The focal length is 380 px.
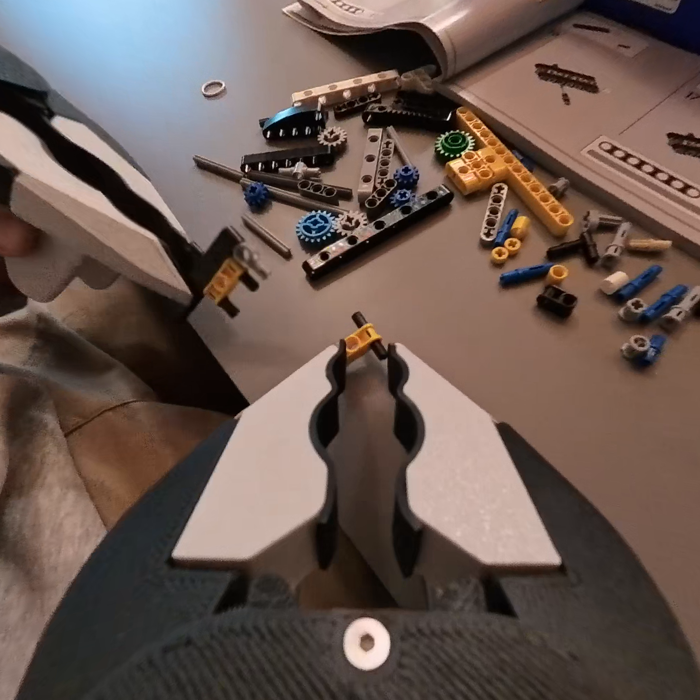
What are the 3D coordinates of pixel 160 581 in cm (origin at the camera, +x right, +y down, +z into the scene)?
(-3.0, 3.7, 5.9)

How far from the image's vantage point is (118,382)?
22.7 cm

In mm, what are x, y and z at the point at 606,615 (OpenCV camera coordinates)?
(38, 39, 52)

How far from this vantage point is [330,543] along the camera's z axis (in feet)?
0.24

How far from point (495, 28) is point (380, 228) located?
0.14m

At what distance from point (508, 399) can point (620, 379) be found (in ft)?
0.15

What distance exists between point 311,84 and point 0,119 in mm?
184

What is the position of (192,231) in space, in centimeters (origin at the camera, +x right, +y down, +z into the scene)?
(-8.7, -6.5, 22.5)

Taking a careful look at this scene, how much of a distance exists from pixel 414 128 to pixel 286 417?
216 millimetres

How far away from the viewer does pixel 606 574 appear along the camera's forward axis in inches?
2.24

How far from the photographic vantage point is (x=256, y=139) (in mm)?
257

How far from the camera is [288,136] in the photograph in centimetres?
25.2

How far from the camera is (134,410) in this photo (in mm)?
213

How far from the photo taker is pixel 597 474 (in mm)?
134

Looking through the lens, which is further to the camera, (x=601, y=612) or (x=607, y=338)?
(x=607, y=338)

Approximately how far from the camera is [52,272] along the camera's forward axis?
0.555 feet

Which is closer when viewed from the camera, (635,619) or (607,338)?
(635,619)

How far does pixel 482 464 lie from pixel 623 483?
92 millimetres

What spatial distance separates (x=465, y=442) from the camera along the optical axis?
0.09 meters

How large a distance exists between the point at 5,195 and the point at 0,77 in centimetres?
6.6
